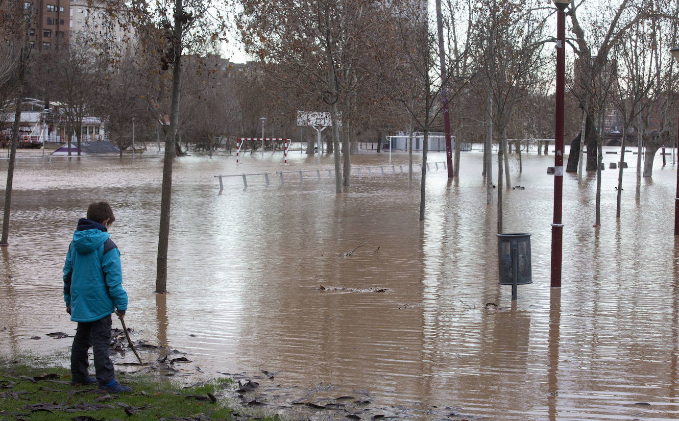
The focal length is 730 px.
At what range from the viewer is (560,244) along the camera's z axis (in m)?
9.65

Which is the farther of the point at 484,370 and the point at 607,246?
the point at 607,246

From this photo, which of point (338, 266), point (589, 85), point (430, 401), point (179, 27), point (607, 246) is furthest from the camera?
point (589, 85)

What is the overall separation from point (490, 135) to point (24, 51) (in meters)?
14.5

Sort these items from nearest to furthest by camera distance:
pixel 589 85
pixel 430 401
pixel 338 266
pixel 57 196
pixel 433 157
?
pixel 430 401 < pixel 338 266 < pixel 589 85 < pixel 57 196 < pixel 433 157

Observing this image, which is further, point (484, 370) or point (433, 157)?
point (433, 157)

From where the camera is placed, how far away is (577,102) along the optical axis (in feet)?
123

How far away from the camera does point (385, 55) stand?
24958mm

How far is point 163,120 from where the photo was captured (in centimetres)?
1044

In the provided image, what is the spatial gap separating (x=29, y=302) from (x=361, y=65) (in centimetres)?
2201

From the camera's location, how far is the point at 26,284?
1020 centimetres

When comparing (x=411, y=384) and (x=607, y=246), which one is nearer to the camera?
(x=411, y=384)

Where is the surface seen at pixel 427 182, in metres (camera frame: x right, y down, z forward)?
(4.06, -1.27, 33.90)

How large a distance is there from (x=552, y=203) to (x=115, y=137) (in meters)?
55.0

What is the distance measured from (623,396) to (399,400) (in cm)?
167

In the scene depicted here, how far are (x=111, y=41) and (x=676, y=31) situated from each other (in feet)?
63.6

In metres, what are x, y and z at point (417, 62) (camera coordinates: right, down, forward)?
(2.28, -4.34, 21.58)

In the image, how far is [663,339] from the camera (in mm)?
7196

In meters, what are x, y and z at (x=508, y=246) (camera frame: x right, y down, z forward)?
(2.12, 0.45, 9.22)

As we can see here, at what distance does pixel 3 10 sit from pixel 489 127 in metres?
14.9

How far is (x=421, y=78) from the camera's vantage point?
24.5 m

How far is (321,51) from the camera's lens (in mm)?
29481

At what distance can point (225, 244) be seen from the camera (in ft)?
47.1
